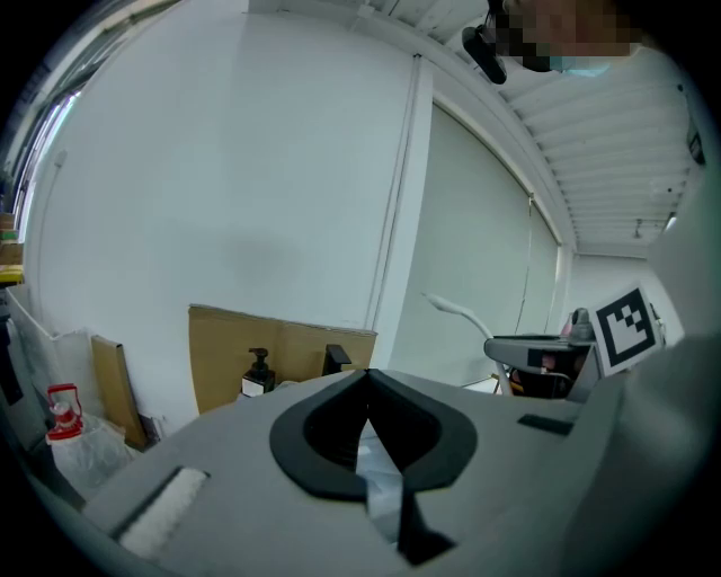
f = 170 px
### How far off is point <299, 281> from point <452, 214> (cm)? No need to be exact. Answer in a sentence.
Between point <452, 214> and point <299, 281>, the distance is 90 cm.

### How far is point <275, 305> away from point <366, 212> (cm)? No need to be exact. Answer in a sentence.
The vector from point <275, 305> to point <366, 212> has a length of 43 cm.

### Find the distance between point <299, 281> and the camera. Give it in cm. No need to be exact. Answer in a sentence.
The distance between the camera and point <299, 281> comes out to 50 cm.

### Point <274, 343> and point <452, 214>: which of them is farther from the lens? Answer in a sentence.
For point <274, 343> versus point <452, 214>, the deeper object is point <452, 214>.

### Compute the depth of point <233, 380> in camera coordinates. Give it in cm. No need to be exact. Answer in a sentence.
The camera sees point <233, 380> at a depth of 43 cm.

